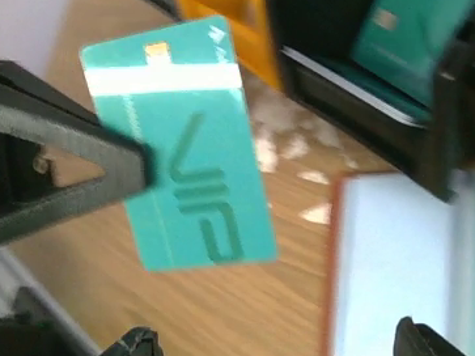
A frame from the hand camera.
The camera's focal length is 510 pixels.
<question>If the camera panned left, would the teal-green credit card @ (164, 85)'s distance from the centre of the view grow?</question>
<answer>no</answer>
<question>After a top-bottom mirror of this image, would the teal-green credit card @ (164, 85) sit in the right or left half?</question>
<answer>left</answer>
